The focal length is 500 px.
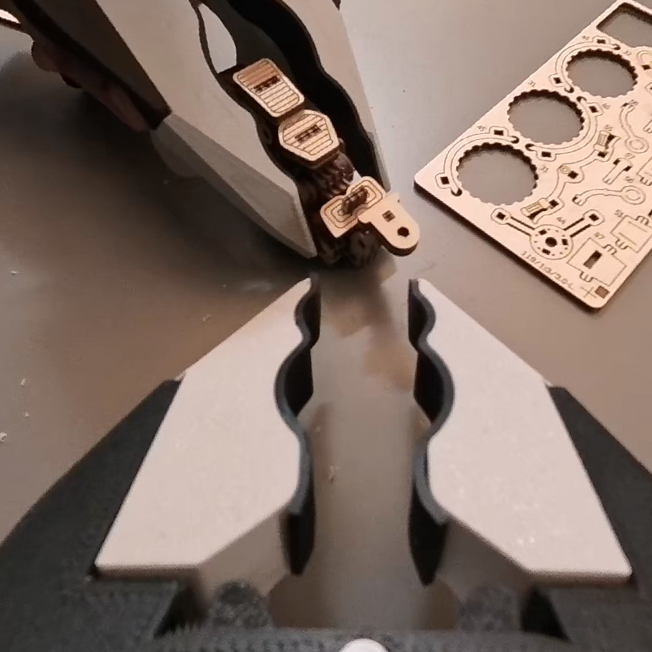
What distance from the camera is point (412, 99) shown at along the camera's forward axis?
230 mm

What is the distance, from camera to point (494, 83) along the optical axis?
23.1 cm

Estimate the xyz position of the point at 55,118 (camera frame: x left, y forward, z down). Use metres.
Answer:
(0.122, 0.240, -0.094)

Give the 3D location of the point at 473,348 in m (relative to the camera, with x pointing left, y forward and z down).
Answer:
(-0.031, 0.100, 0.005)

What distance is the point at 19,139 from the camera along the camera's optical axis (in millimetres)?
236

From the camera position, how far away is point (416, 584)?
144 millimetres

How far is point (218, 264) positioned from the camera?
0.20m

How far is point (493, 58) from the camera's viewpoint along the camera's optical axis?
9.39 inches

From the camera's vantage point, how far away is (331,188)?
17.3cm

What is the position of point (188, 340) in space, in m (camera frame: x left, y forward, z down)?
(0.048, 0.186, 0.005)

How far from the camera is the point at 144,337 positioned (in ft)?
0.61

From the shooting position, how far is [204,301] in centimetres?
19.2
